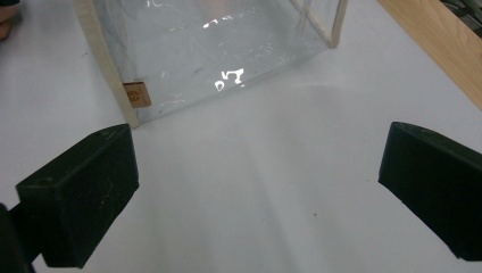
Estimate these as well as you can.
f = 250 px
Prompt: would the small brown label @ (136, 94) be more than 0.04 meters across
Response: no

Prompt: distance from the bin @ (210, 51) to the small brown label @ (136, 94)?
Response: 0.111 meters

